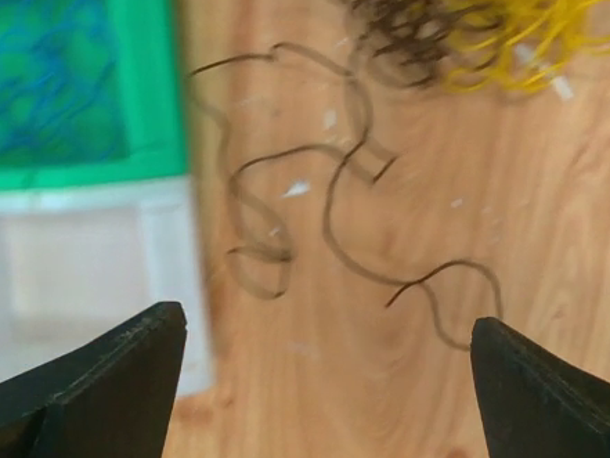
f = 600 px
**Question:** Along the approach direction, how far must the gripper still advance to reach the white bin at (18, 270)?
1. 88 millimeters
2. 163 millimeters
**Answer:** 2

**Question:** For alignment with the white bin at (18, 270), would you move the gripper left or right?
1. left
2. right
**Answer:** 1

